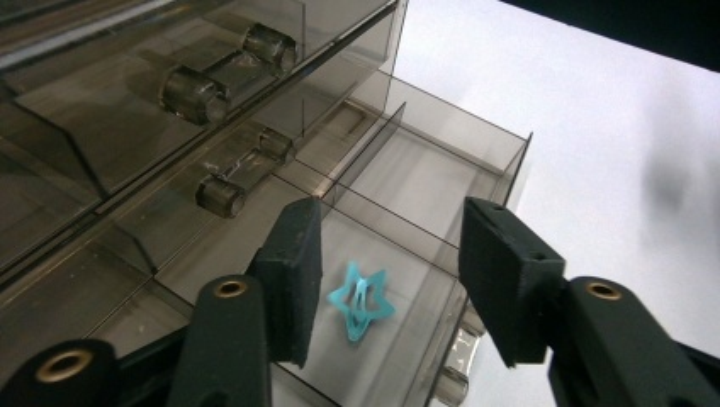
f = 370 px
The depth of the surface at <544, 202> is 194 mm.
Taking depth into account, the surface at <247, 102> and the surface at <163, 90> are 30 mm apart.
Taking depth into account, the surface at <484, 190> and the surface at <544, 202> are 32 mm apart.
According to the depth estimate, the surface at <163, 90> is 77 mm from the camera.
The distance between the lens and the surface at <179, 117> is 85 mm.
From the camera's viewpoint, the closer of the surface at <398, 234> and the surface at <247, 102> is the surface at <247, 102>.
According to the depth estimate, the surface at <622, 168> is 220 mm from the camera.
